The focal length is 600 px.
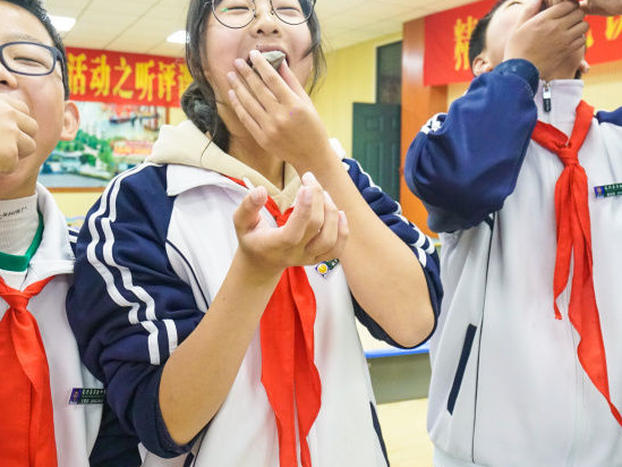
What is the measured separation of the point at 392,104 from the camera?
7507 mm

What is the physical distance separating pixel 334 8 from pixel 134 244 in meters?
6.28

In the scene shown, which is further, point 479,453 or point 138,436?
point 479,453

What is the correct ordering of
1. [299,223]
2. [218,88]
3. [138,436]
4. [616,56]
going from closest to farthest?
[299,223] → [138,436] → [218,88] → [616,56]

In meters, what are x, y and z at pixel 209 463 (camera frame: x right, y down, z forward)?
(-0.13, 0.29, 0.77)

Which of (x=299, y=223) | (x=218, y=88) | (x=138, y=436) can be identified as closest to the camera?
(x=299, y=223)

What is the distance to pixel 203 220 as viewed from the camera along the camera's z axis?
84 cm

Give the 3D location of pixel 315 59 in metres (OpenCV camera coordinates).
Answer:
(0.01, -0.30, 1.04)

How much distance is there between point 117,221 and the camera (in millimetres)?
812

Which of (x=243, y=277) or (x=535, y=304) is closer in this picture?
(x=243, y=277)

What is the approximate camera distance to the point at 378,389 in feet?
7.12

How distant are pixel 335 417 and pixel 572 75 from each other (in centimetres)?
86

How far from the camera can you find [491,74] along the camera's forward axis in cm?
110

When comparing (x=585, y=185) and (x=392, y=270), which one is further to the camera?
(x=585, y=185)

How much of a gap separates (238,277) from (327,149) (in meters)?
0.24

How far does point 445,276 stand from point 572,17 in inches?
20.7

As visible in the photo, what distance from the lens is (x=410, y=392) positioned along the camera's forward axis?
2.21 metres

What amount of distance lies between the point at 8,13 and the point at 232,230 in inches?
18.2

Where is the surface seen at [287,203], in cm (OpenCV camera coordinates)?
(-4, -5, 93)

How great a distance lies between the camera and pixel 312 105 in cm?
82

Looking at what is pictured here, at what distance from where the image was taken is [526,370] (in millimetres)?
1075

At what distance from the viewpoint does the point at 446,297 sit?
1.19 meters

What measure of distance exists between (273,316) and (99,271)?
0.24 meters
